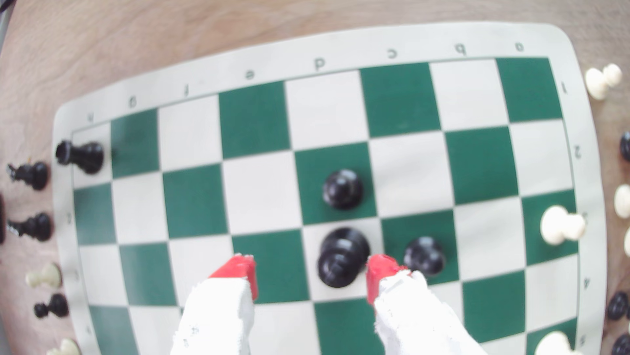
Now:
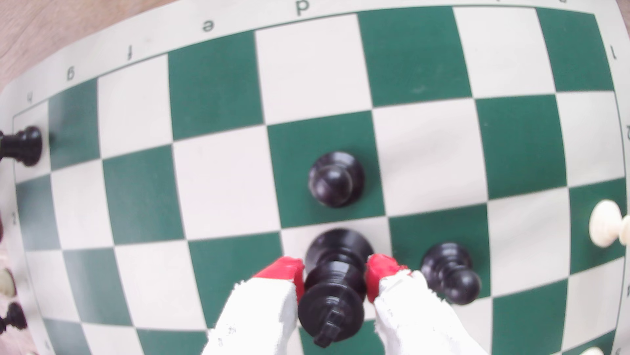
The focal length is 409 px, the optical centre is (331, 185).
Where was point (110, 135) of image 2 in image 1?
[169, 153]
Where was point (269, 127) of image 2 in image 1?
[295, 152]
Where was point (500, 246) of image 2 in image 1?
[465, 240]
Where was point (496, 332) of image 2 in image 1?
[466, 310]
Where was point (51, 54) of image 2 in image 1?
[110, 83]
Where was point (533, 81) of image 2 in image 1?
[490, 115]
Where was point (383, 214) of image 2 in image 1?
[376, 215]
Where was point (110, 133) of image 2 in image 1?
[170, 151]
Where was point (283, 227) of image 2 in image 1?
[304, 224]
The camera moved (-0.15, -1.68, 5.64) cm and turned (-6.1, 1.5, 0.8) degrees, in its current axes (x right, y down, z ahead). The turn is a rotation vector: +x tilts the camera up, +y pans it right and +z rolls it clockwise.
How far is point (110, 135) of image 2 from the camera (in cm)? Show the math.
In image 1: (169, 153)
Lens distortion: too large to triangulate
Estimated depth: about 14.8 cm
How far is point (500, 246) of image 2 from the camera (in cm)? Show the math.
In image 1: (465, 240)
Lens distortion: too large to triangulate
Estimated depth: about 14.0 cm
